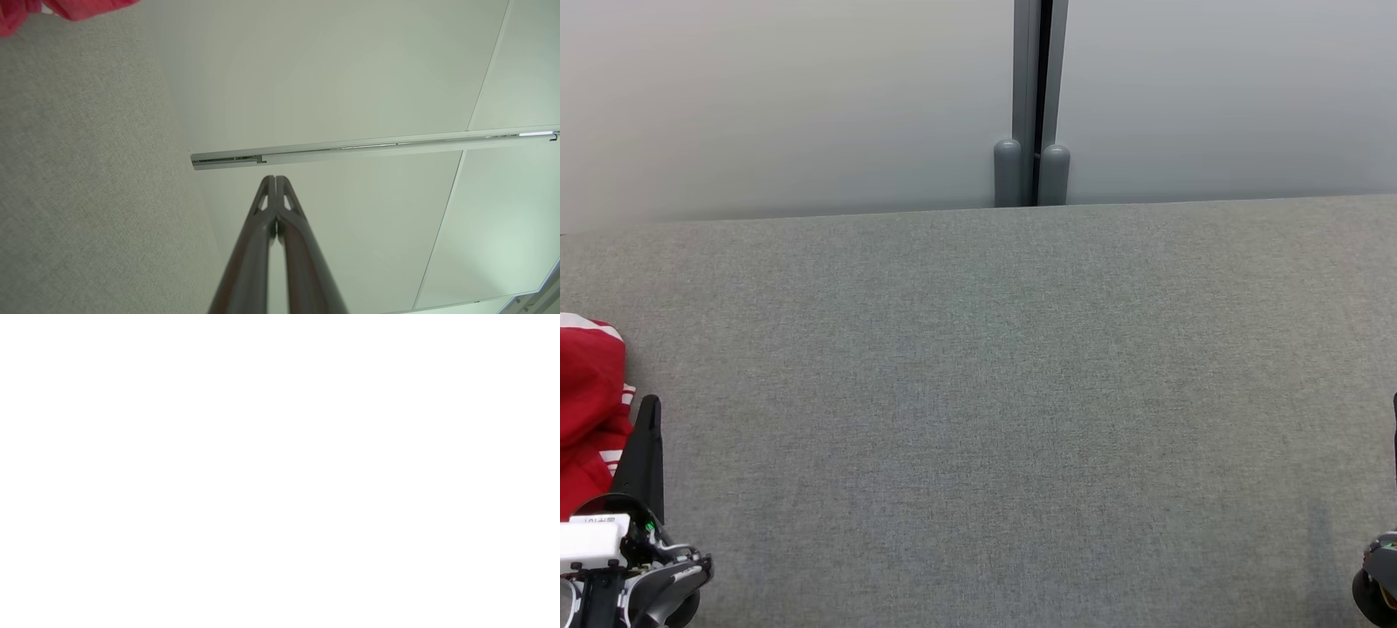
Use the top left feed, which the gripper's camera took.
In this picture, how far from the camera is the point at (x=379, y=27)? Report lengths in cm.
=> 60.8 cm
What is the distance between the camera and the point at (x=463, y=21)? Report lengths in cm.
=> 61.0 cm
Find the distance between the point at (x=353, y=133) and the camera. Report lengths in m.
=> 0.763 m
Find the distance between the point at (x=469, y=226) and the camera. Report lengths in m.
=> 1.010 m
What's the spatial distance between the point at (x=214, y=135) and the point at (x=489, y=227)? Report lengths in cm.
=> 137.0 cm
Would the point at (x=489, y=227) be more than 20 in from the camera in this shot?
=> yes
